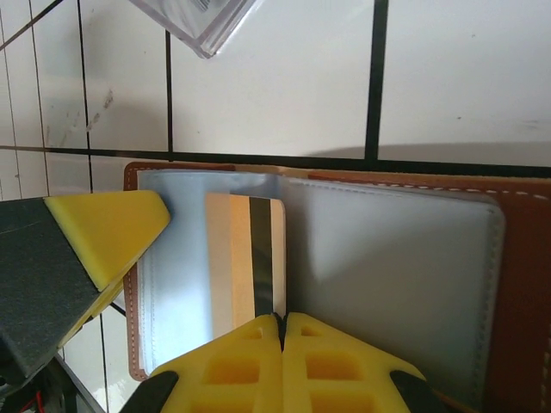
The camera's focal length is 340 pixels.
- real distance the card holder near (525, 258) to the spot at pixel (325, 246): 4.4 cm
- the card holder near (525, 258) camera distance: 6.4 cm
- the spot at pixel (524, 262) ↔ the spot at pixel (84, 257) distance: 11.9 cm
- dist the spot at pixel (88, 124) to the spot at pixel (139, 134): 6.9 cm
- front-most of the spot at pixel (139, 134), the spot at pixel (325, 246): the spot at pixel (325, 246)
- excess range of the spot at pixel (84, 257) relative to the spot at pixel (524, 262): 4.6 cm
